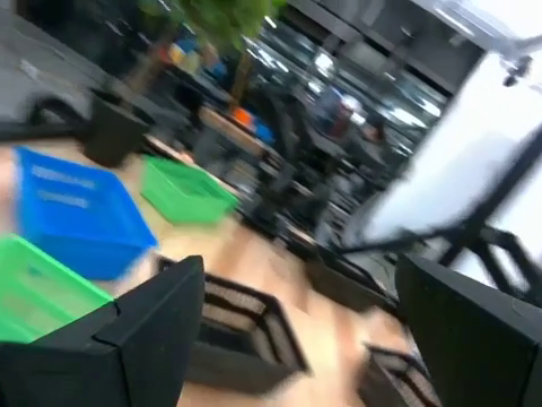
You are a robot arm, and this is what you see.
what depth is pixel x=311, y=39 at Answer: 4.87 meters
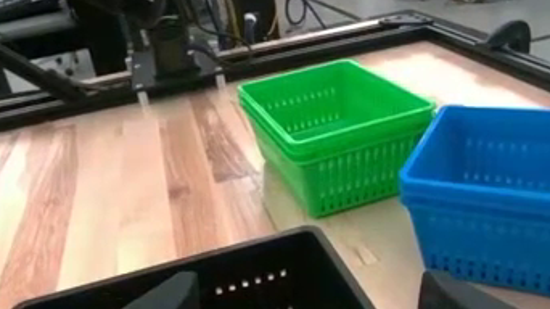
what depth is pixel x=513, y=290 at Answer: 0.31 meters
